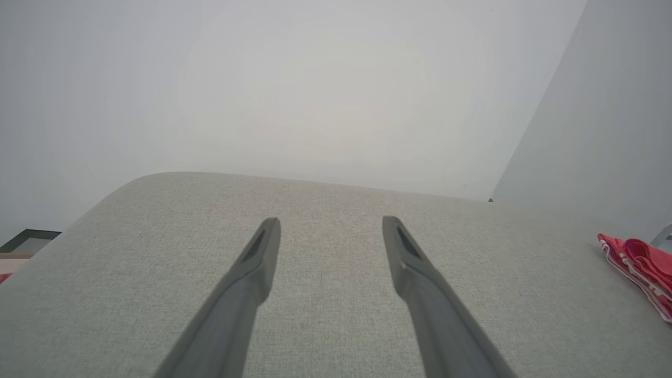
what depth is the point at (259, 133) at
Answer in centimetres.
That's 64.0 centimetres.
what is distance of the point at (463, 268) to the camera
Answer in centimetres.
Somewhere near 31.9 centimetres.
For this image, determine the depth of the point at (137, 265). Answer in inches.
It's roughly 10.8 inches from the lens.
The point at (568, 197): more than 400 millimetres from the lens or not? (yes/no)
yes
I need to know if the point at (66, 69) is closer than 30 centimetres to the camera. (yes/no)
no
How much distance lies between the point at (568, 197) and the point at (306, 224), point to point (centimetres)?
Best guess: 67.4 centimetres.
